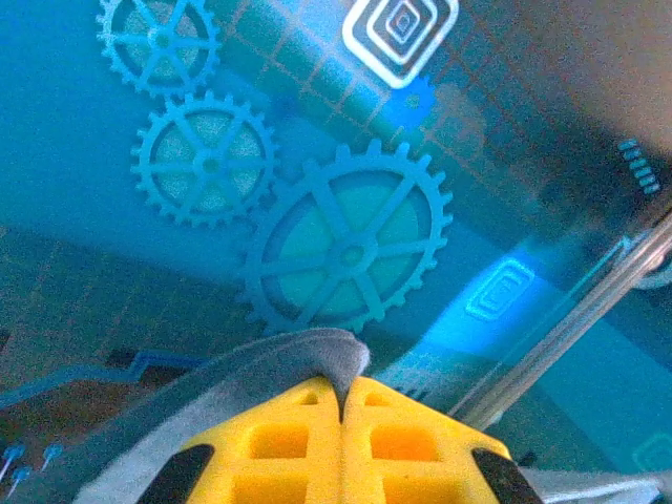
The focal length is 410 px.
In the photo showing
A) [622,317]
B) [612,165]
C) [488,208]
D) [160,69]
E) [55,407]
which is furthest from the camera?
[622,317]

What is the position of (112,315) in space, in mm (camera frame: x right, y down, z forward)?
(-219, 63, 398)

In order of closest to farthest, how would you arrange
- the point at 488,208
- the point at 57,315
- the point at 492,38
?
the point at 57,315
the point at 492,38
the point at 488,208

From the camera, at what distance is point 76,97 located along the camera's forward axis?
283 millimetres

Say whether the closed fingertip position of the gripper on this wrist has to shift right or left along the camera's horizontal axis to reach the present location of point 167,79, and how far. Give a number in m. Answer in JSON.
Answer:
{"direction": "left", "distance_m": 0.126}

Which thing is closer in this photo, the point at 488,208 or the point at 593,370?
the point at 488,208

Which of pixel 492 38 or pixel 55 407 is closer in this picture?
pixel 492 38

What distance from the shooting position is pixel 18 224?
31.4cm

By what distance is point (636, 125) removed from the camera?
1.883ft

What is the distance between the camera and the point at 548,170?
551mm

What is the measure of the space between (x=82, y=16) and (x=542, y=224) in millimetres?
609

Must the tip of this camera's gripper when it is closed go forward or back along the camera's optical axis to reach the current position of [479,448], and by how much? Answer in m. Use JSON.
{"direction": "back", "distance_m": 0.031}

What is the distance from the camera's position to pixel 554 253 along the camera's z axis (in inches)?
26.95

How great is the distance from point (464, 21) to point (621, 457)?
0.791 meters

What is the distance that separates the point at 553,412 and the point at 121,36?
939 millimetres

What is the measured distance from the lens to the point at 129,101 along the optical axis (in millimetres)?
299

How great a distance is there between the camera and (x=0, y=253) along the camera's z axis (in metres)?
0.321

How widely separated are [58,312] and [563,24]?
0.574m

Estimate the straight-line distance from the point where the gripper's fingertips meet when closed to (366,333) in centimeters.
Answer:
51.2

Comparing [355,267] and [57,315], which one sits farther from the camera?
[355,267]

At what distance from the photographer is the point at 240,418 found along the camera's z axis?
2.82 inches

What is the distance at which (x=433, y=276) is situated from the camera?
0.584 metres

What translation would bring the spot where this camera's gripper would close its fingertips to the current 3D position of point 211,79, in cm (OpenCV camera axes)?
(-9.7, -16.7, 22.1)

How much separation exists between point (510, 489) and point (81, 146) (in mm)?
345

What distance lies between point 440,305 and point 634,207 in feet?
1.315

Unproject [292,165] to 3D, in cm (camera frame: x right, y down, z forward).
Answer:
(-4.1, -8.2, 38.8)

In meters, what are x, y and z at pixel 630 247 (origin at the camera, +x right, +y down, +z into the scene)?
(0.566, -0.008, 0.777)
